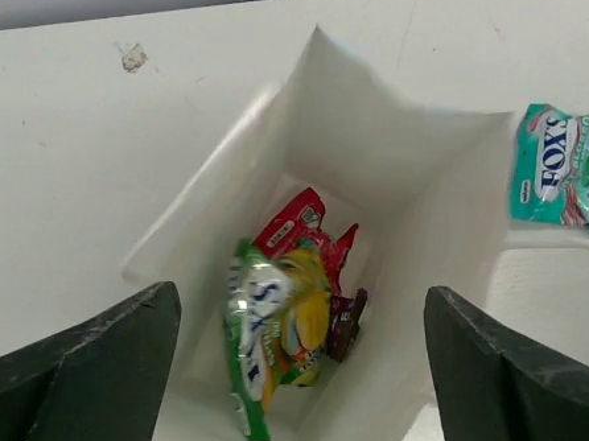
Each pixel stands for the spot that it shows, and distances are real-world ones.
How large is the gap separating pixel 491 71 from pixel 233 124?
27.5 cm

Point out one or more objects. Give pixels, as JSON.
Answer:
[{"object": "paper bag", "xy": [414, 181]}]

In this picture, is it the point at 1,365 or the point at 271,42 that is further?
the point at 271,42

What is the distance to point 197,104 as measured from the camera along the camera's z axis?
0.526m

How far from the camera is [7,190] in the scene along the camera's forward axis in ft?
1.652

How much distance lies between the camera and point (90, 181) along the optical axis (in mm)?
506

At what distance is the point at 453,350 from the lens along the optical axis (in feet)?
0.375

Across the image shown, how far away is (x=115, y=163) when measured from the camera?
20.09 inches

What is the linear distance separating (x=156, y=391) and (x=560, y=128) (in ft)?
1.535

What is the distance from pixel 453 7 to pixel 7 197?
493 mm

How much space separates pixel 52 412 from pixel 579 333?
0.505 metres

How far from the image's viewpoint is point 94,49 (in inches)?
21.19

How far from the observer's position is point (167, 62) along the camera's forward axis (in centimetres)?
53.6

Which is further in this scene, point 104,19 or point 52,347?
point 104,19

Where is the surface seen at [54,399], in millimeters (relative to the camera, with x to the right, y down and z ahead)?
(-39, 29, 84)

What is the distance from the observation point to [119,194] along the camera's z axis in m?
0.503

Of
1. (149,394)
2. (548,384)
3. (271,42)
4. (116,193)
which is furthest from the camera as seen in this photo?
(271,42)

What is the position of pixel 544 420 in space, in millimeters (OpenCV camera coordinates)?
(34, 27, 67)
